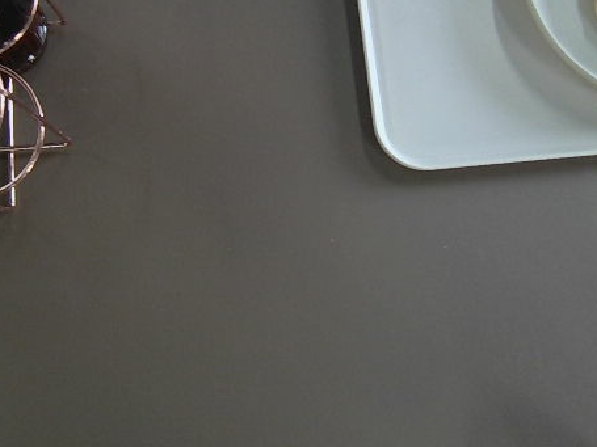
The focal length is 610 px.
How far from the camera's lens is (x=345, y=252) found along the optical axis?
42.3cm

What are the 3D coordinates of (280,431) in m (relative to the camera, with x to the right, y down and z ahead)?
(-0.012, 0.137, 0.408)

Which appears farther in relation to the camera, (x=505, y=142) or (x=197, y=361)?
(x=505, y=142)

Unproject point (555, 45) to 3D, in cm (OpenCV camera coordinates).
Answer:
(17.8, -12.4, 43.2)

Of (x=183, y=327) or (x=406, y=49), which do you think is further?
(x=406, y=49)

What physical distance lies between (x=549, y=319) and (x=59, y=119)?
36.4cm

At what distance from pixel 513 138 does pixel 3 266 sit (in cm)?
36.4

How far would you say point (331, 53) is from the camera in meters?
0.435

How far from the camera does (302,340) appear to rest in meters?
0.415

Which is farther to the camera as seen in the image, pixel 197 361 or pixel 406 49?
pixel 406 49

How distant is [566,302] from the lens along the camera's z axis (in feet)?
1.411

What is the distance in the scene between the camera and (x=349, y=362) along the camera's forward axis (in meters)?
0.416

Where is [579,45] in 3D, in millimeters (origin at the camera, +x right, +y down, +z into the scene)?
(199, -127, 442)

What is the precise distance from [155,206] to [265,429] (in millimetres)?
167

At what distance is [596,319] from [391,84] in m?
0.212

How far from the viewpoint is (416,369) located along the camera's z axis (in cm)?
41.8

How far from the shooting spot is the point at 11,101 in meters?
0.415

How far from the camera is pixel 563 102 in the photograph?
441 mm

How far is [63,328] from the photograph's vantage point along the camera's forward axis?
40.5cm

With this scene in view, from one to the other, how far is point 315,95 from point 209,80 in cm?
7.6

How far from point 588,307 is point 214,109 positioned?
29.0cm
